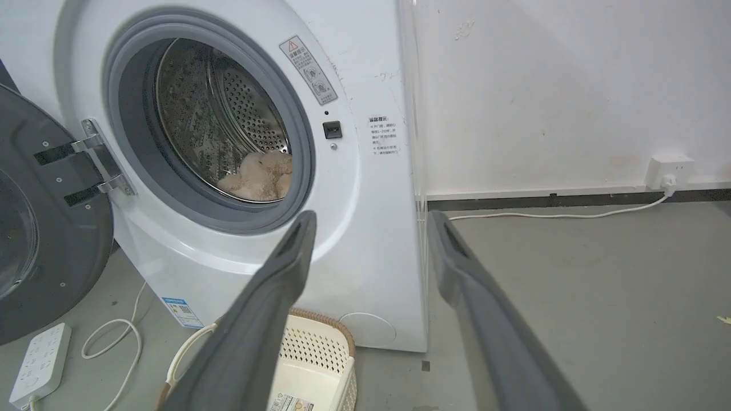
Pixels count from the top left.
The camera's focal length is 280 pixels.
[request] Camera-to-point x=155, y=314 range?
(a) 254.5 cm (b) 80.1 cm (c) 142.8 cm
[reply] b
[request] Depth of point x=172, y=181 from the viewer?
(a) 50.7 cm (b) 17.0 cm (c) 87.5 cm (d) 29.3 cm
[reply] a
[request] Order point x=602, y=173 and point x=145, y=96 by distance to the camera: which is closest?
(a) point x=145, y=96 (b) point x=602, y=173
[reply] a
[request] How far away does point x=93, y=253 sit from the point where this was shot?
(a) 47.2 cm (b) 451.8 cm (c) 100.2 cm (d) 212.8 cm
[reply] a
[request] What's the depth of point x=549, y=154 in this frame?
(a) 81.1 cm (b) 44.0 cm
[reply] a
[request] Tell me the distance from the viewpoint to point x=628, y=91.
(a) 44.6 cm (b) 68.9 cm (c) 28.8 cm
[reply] b
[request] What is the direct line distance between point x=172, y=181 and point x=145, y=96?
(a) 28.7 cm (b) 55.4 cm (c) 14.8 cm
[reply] c
